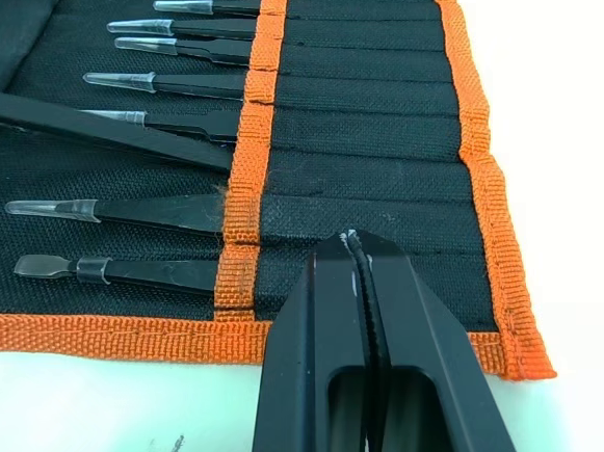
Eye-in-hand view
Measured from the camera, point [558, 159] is 11.8 centimetres away.
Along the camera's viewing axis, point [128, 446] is 8.9 centimetres out.
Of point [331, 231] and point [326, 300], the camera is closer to point [326, 300].
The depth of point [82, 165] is 11.6 centimetres.
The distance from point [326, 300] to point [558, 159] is 9.4 centimetres.
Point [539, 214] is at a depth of 11.0 centimetres.
